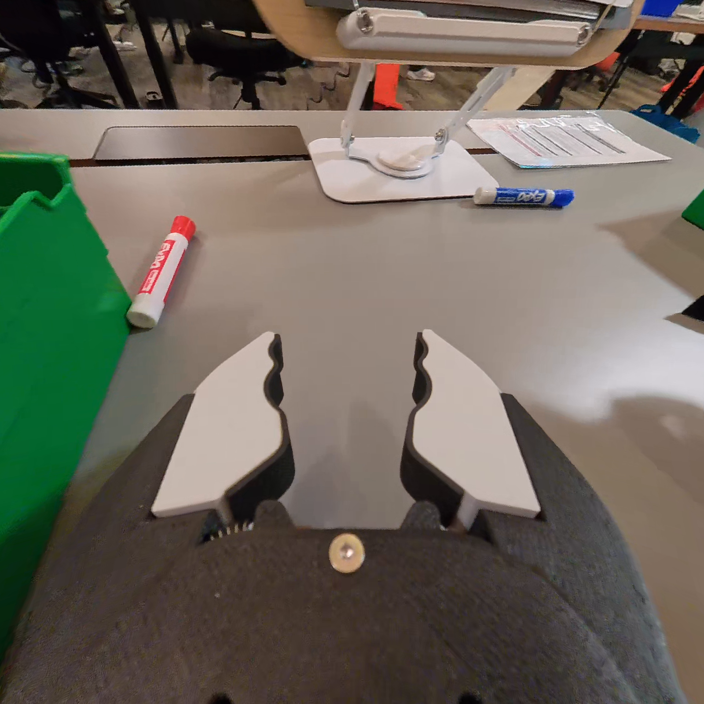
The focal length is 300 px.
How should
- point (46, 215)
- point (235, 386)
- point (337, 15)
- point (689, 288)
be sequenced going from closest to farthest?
point (235, 386)
point (46, 215)
point (337, 15)
point (689, 288)

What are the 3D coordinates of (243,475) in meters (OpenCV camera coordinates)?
(-0.025, 0.028, 0.067)

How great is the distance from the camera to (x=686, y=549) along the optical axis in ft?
0.525

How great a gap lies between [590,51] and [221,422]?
0.432 meters

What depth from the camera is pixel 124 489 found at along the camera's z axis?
0.064 metres

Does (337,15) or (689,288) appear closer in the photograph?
(337,15)

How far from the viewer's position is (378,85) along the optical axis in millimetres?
2367

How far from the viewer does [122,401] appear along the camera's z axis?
18.4cm

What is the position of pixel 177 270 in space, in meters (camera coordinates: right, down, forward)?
(-0.145, -0.068, 0.245)

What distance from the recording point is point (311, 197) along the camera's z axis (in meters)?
0.336

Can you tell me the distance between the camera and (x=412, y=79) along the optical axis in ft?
10.112

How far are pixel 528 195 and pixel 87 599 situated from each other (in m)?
0.448

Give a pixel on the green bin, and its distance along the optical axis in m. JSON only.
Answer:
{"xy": [46, 343], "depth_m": 0.137}

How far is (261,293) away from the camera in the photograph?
0.807 ft

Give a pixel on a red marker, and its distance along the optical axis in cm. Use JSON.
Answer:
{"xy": [162, 271], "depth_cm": 22.8}

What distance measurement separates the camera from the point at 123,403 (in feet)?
0.601

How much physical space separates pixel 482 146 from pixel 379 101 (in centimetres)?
261.7

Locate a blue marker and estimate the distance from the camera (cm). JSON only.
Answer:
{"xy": [524, 197], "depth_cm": 34.6}

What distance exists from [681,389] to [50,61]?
2.332m

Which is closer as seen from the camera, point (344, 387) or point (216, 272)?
point (344, 387)
